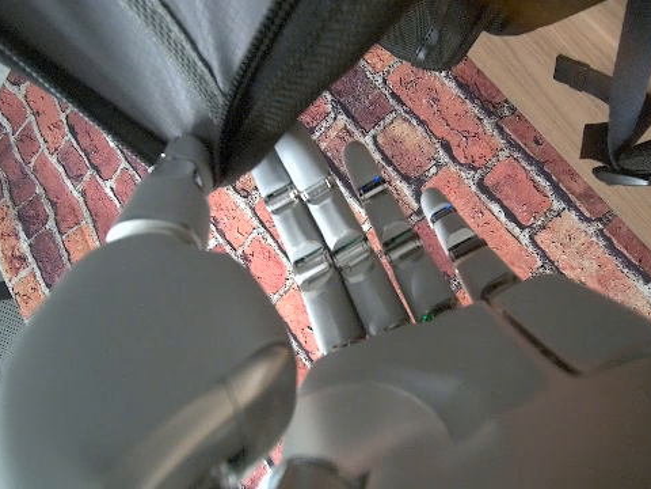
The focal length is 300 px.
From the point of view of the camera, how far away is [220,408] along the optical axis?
0.05 metres

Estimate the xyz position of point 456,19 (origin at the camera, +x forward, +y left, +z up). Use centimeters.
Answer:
(17.0, -7.6, 11.9)

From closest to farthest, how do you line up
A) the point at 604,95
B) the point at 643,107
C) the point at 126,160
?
the point at 643,107, the point at 604,95, the point at 126,160

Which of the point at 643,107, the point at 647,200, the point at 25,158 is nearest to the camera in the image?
the point at 643,107

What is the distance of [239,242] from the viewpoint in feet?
1.67

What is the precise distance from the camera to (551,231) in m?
0.38

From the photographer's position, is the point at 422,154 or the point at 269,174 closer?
the point at 269,174

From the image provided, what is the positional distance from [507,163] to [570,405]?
1.398ft

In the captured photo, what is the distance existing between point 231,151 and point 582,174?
0.46 m

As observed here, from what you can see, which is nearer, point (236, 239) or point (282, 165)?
point (282, 165)

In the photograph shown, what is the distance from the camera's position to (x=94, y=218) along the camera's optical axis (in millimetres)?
628

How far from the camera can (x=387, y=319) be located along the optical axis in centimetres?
9.9

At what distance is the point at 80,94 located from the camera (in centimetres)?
10.2

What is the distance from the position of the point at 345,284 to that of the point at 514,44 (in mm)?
383

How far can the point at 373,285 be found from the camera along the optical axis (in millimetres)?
105

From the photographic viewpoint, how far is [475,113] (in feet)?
1.36

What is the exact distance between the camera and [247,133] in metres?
0.10

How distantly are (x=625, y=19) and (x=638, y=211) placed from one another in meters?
0.27

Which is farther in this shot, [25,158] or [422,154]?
[25,158]

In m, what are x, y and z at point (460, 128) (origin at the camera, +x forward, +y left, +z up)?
(0.416, -0.194, 0.152)

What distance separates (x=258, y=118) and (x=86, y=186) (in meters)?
0.71

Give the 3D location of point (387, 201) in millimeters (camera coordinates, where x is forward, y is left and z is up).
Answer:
(122, -26, 16)

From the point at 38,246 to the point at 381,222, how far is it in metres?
0.80
